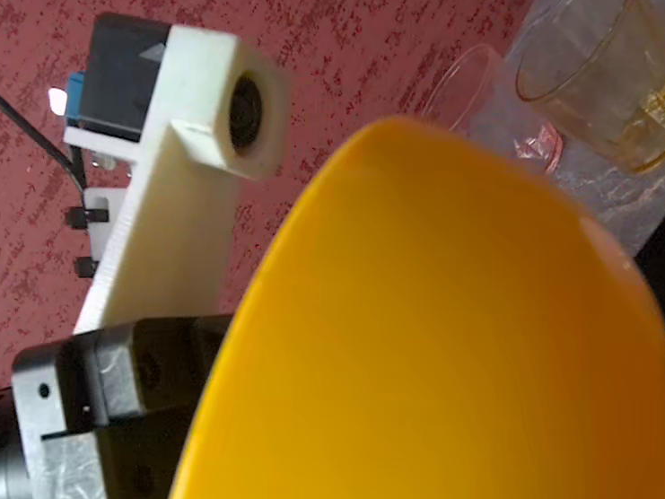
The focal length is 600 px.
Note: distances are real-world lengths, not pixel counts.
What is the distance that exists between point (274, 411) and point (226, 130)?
120mm

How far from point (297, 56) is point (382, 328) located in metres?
0.622

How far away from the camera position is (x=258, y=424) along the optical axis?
62mm

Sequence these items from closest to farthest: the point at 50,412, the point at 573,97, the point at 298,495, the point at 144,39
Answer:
the point at 298,495, the point at 50,412, the point at 144,39, the point at 573,97

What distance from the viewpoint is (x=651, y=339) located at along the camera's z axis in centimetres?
7.5

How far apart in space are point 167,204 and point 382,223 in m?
0.111

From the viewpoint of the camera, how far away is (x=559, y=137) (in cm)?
46.9

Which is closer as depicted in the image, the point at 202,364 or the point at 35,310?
the point at 202,364

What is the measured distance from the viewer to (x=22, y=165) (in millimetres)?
603

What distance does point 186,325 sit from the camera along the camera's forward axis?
0.499 ft

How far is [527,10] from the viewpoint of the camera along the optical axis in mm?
724

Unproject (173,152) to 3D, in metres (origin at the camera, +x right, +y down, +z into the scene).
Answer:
(-0.040, -0.022, 0.172)

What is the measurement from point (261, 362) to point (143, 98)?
125mm

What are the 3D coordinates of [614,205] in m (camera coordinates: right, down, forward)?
(0.184, -0.027, 0.380)

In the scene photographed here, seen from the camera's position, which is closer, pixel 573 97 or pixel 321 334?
pixel 321 334

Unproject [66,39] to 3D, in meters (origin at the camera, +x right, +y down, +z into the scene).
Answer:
(-0.225, -0.164, 0.604)

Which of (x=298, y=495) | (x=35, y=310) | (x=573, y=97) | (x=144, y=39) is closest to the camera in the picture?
(x=298, y=495)

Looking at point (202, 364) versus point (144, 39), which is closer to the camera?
point (202, 364)

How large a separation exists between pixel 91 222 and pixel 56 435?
2.81 inches

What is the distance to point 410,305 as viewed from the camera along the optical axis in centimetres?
6.8

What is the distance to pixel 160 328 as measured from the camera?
0.476 feet

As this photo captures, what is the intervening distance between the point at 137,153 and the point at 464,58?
365 millimetres

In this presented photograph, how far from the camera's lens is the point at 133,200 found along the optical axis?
16.6 cm
